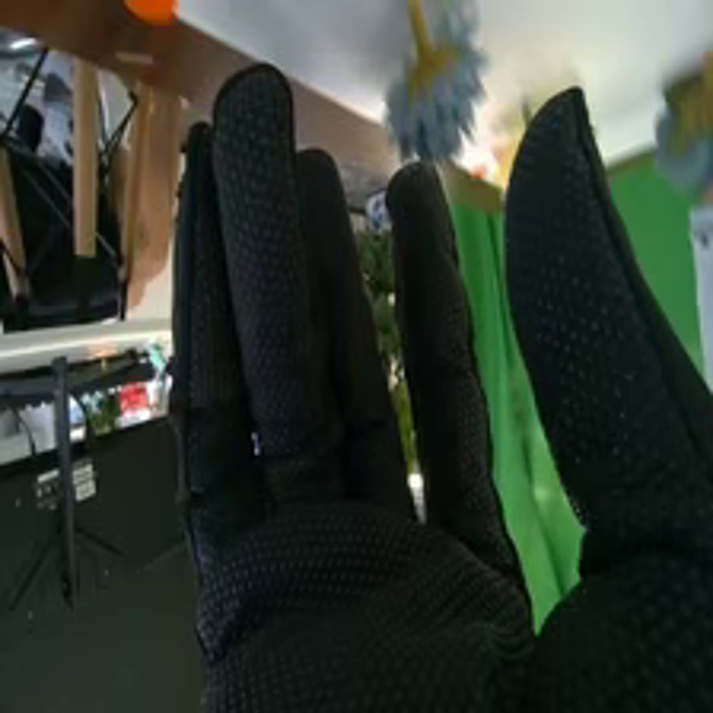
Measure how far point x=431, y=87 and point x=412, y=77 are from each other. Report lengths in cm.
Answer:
A string stretched from point x=431, y=87 to point x=412, y=77 would measure 0.8cm.
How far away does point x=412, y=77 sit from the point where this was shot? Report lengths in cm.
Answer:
Measured from the camera, point x=412, y=77 is 10.8cm away.
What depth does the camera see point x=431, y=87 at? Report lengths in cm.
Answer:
Measured from the camera, point x=431, y=87 is 10.3cm away.
